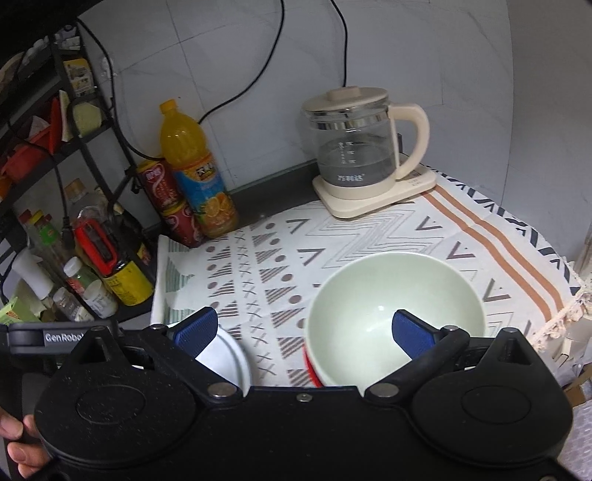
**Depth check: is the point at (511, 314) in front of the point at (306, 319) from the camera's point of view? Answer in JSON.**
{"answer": false}

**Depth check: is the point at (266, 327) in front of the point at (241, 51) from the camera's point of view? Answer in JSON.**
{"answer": true}

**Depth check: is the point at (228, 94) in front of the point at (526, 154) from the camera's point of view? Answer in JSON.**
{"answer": true}

